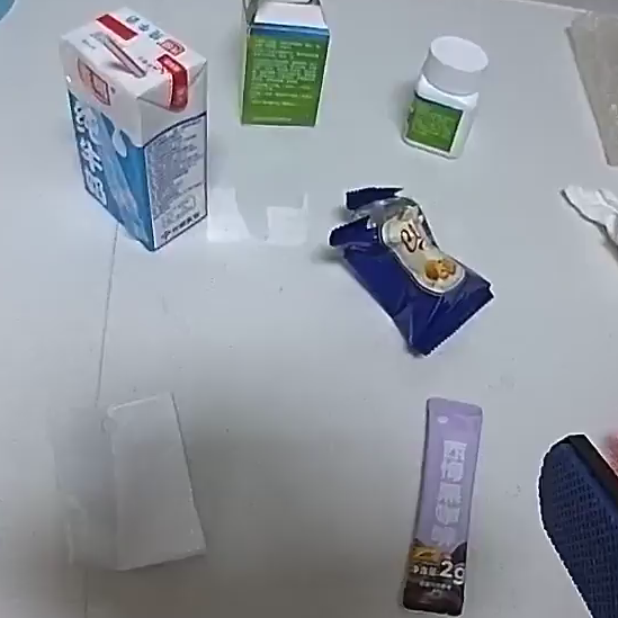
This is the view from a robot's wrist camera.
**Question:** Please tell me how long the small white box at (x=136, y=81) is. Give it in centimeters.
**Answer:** About 12.1 centimeters.

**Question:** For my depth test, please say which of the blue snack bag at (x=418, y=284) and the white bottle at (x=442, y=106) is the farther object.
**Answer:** The white bottle.

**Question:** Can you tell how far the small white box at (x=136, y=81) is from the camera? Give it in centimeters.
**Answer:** About 28.5 centimeters.

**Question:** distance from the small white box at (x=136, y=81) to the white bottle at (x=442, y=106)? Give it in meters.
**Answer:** About 0.196 meters.

